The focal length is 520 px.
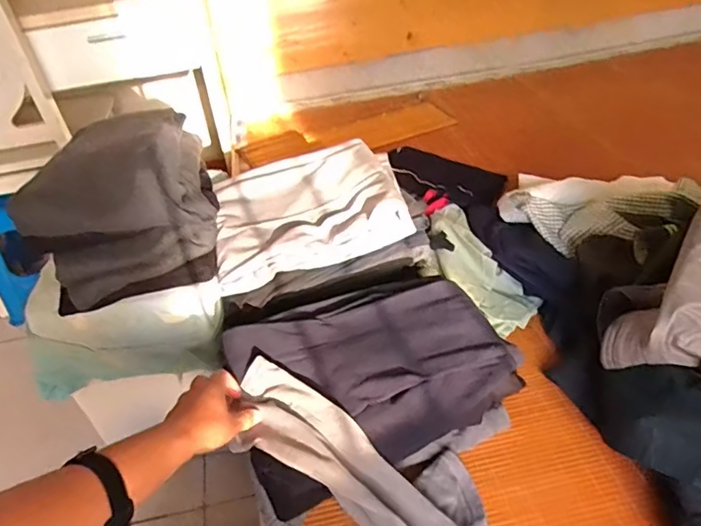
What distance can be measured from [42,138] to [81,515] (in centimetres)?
115.0

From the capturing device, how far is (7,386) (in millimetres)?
1409

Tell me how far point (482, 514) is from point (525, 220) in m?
0.525

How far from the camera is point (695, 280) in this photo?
581 mm

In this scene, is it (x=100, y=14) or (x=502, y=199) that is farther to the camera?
(x=100, y=14)

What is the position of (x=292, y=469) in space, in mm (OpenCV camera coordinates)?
(-69, 244, 615)

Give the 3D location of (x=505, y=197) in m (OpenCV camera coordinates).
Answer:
(0.297, -0.126, 1.019)

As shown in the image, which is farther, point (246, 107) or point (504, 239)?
point (246, 107)

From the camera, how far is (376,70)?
170.4cm

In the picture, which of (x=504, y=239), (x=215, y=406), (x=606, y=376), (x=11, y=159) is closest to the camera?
(x=215, y=406)

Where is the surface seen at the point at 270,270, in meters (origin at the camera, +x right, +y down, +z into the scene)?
(-0.132, 0.013, 0.854)

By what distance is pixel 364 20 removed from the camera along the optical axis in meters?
1.583

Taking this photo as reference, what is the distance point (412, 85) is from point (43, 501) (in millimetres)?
1617

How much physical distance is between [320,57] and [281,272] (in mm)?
1011

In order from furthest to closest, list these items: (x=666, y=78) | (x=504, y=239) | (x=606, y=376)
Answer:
(x=666, y=78), (x=504, y=239), (x=606, y=376)

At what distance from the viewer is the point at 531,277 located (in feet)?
3.059

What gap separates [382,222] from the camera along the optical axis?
0.871 metres

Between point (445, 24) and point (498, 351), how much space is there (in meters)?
1.297

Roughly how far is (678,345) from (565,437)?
217 millimetres

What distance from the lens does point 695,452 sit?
588 mm

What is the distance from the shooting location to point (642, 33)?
1888mm

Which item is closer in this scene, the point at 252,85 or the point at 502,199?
the point at 502,199

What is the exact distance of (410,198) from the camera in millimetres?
926
